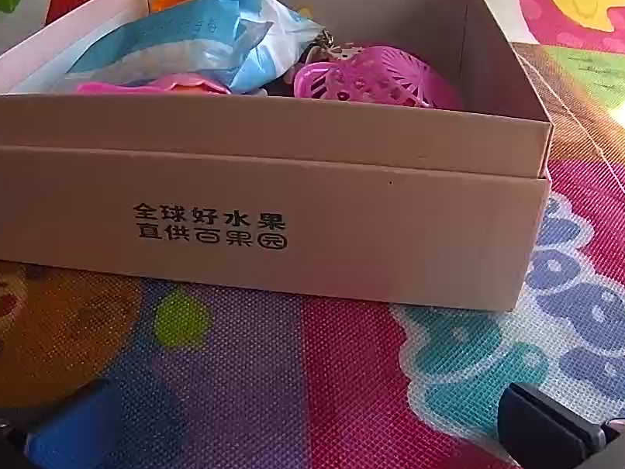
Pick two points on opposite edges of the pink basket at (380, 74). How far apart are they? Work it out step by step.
Actual size ≈ 5.8 cm
Edge pixels: (301, 68), (444, 80)
Size in pixels = √((444 - 301)² + (80 - 68)²) = 144 px
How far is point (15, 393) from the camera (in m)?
0.16
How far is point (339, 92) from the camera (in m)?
0.21
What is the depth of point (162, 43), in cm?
20.4
